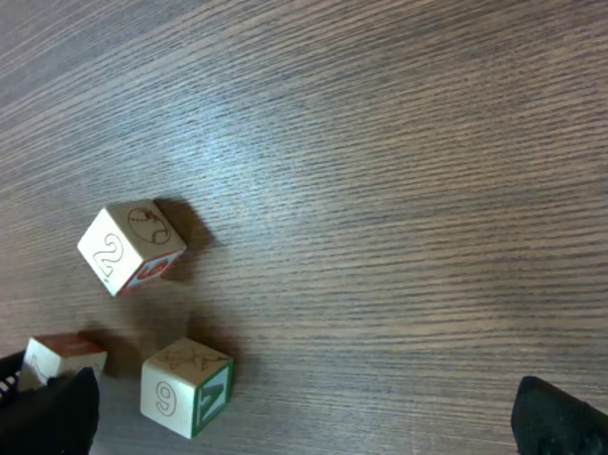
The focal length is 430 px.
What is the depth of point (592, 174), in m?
0.13
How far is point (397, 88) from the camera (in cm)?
15.1
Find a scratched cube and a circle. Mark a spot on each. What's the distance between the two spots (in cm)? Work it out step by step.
Scratched cube: at (186, 373), depth ≈ 19.1 cm
Circle: at (148, 226), depth ≈ 19.4 cm
Gap in the image plane ≈ 6.7 cm
Depth gap = 19.4 − 19.1 = 0.3 cm
Distance = √(gap in the image plane² + depth gap²) = √(6.7² + 0.3²) = 6.7 cm
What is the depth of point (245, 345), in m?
0.20
